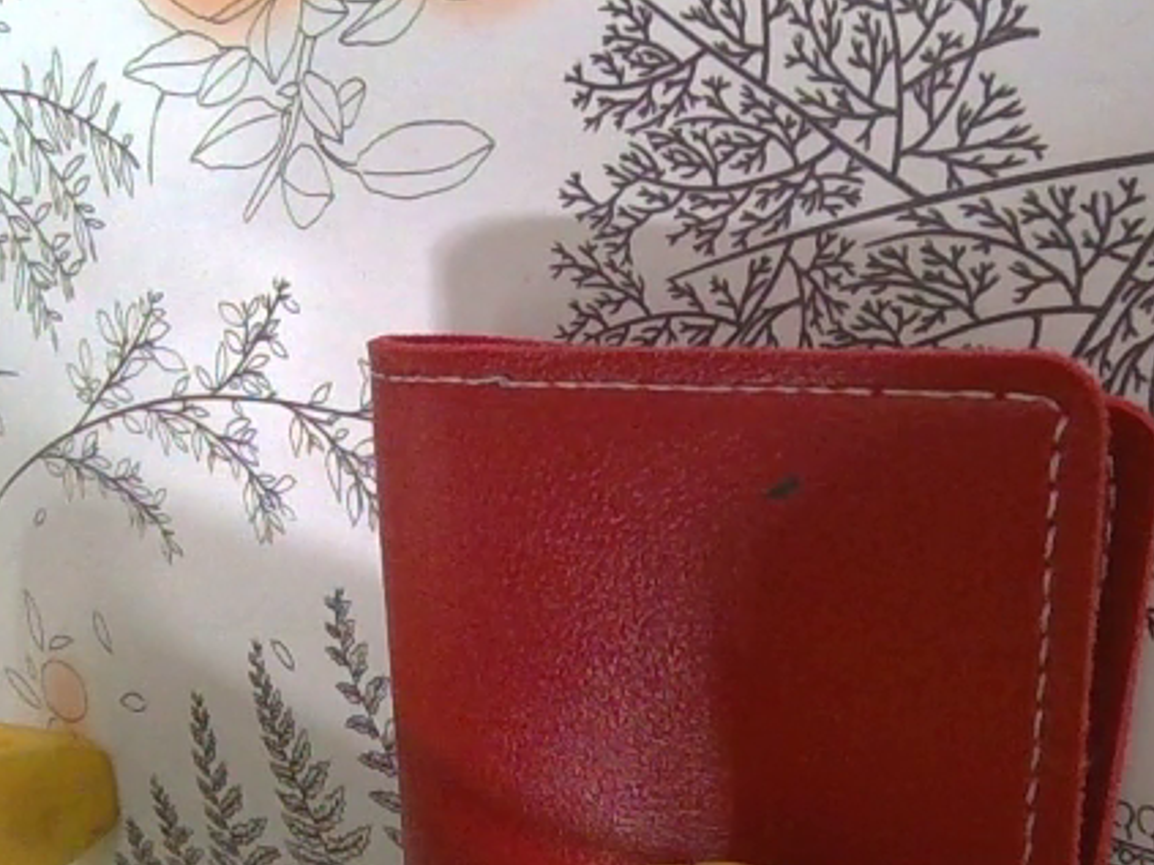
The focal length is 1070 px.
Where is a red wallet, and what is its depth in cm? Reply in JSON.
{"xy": [797, 612], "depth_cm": 8.9}
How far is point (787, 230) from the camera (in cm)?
10.1
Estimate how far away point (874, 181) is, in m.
0.10
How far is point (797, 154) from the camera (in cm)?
9.9
